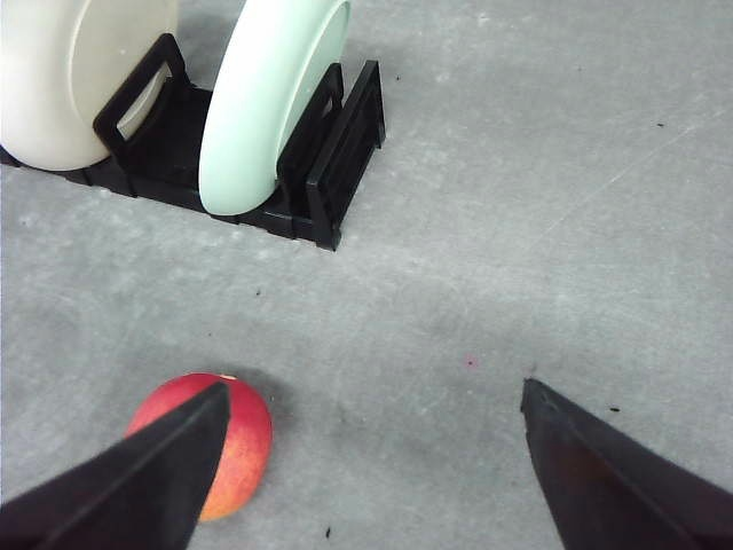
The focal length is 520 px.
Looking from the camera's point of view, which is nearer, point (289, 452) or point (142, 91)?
point (289, 452)

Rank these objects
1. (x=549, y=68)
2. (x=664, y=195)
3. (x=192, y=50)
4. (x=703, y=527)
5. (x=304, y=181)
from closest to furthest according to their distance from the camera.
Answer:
(x=703, y=527), (x=304, y=181), (x=664, y=195), (x=549, y=68), (x=192, y=50)

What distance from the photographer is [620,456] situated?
0.088m

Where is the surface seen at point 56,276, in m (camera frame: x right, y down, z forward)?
(-0.245, 0.003, 0.399)

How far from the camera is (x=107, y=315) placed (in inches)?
14.92

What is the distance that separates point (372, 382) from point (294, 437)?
0.196ft

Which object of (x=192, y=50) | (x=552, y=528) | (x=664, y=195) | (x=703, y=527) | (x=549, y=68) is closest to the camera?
(x=703, y=527)

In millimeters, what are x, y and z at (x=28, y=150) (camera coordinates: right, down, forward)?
(-234, -82, 349)

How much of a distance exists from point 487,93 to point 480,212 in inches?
5.16

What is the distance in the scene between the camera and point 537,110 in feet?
1.471

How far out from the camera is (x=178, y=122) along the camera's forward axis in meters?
0.461

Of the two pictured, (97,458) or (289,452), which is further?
(289,452)

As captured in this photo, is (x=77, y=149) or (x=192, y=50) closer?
(x=77, y=149)

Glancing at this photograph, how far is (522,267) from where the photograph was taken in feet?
1.227

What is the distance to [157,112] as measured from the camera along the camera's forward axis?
43.6 cm

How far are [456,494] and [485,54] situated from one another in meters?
0.386

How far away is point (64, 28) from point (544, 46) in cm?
39.2

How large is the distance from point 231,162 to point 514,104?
27.6 cm

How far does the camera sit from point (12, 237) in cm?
42.1

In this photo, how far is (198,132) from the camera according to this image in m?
0.456

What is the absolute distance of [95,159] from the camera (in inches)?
15.66

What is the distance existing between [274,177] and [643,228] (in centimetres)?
26.8

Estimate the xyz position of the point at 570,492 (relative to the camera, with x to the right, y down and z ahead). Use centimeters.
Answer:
(3.7, 4.2, 10.0)
